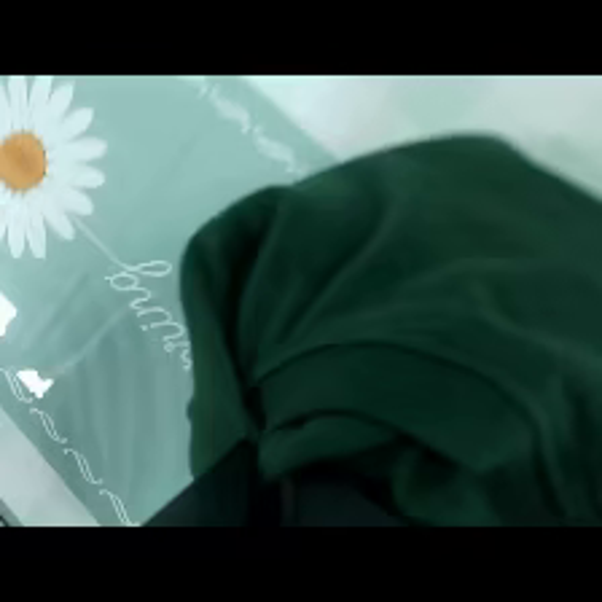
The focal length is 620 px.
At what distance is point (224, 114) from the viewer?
0.360 m

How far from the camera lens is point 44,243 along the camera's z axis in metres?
0.412

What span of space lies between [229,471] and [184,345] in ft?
0.738

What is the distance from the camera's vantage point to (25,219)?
1.363 feet

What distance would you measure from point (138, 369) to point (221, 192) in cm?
12.5

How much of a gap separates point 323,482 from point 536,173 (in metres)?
0.227

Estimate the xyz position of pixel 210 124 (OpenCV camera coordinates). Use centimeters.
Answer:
(-3.0, -12.4, 36.3)

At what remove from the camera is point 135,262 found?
0.389 m

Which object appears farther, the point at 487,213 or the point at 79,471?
the point at 79,471

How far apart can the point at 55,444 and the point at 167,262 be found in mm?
152

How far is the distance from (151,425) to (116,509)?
2.43 inches

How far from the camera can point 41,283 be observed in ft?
1.363

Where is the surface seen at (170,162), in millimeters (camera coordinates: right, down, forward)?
(-55, -104, 374)

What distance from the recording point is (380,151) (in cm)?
33.0

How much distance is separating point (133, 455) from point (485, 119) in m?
0.288

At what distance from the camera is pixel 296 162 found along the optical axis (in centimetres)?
34.6

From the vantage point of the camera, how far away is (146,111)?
1.237 feet

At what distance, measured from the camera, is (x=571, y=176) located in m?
0.306

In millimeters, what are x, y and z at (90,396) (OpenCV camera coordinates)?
(-114, 41, 408)

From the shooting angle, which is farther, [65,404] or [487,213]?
[65,404]
